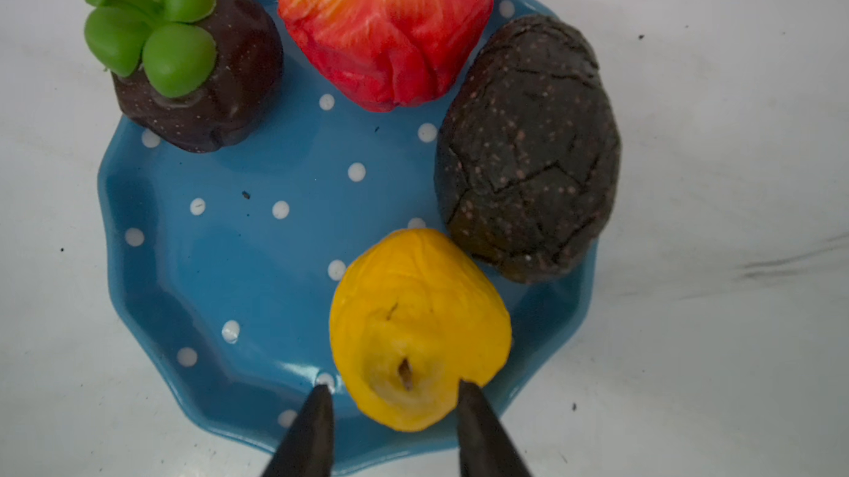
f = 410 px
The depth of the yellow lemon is 4.1 in.
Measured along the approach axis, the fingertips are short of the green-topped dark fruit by 2.7 in.
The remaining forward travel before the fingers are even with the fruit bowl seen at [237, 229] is 3.2 in.
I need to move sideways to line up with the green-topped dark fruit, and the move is 2.6 in left.
